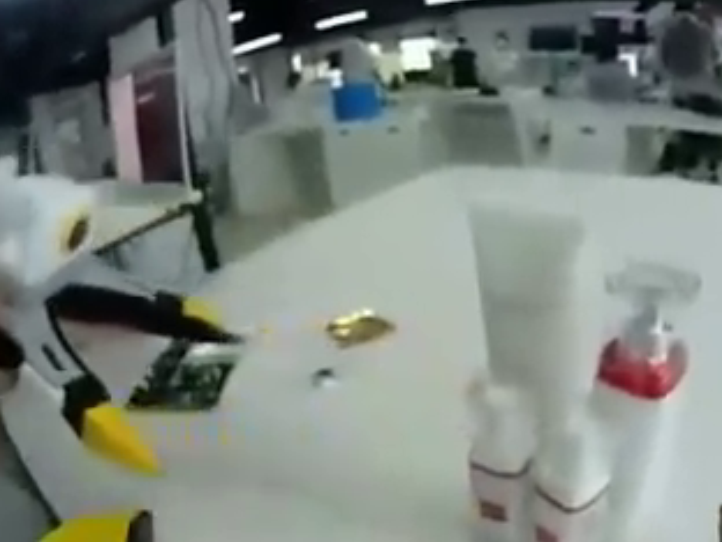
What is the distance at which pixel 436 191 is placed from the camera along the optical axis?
1084mm

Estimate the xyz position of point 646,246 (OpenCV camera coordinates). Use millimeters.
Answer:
(409, -40, 621)

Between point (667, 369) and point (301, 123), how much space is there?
344.3 centimetres

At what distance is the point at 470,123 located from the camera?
2194mm

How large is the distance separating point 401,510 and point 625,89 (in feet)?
14.510

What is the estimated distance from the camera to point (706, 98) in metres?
2.366

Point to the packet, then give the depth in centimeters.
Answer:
(359,330), 53.8 centimeters

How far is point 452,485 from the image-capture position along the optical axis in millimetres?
306

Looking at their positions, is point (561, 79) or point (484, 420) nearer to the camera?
point (484, 420)

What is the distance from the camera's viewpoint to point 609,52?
3.811 metres

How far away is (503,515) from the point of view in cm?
21.5

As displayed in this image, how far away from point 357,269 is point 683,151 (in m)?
2.879

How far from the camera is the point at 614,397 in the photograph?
0.191 m

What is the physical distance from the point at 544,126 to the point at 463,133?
447 millimetres

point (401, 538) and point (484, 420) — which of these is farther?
point (401, 538)

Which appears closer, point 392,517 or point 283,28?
point 392,517

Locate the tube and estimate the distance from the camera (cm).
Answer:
(526,309), 22.6 cm

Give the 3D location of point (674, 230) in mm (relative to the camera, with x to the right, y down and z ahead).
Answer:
(500, -73, 673)

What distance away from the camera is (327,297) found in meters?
0.631
